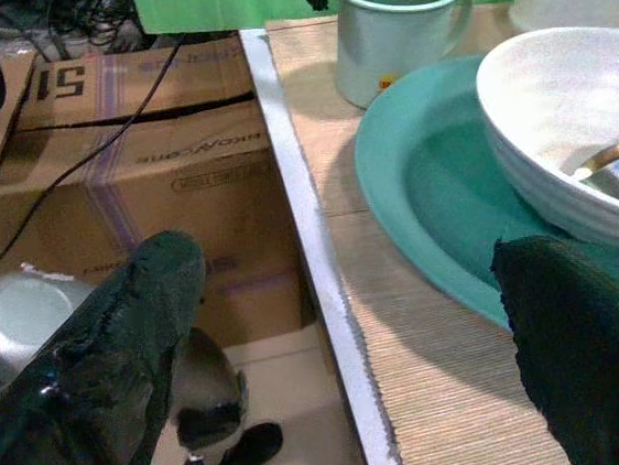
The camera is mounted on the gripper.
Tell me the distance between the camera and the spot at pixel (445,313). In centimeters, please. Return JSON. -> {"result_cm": 21.3}
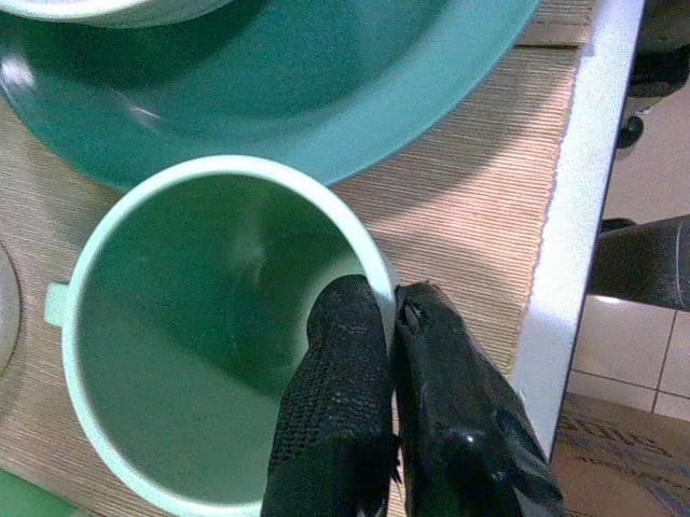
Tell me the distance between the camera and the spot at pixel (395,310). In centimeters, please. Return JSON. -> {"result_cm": 8.7}
